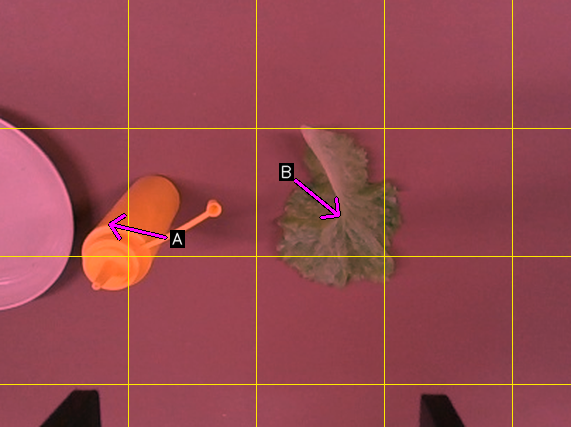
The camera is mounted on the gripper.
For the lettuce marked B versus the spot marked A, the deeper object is the lettuce marked B.
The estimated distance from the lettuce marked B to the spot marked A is 201mm.
